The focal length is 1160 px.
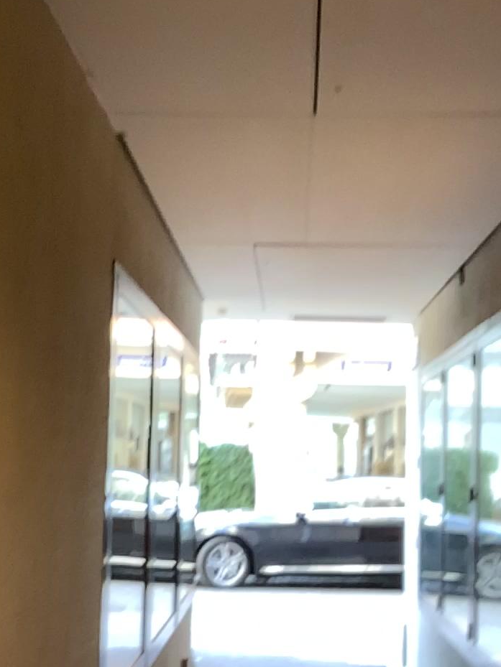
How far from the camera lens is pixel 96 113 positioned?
3.65 meters

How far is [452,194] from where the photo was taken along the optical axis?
4733 mm

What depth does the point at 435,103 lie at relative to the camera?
354cm

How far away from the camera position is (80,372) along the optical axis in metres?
3.43

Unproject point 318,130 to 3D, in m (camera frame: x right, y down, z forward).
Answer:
(0.22, -0.67, 3.86)

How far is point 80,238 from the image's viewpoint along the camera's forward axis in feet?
11.1

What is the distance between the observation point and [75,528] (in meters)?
3.38

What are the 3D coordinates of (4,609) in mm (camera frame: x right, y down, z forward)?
(-551, 619, 2556)

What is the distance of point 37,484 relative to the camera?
2864 millimetres

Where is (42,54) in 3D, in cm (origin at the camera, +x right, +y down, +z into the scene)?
(-51, -68, 285)

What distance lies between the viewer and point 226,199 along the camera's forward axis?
16.5 feet

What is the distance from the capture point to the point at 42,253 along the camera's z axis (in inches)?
113
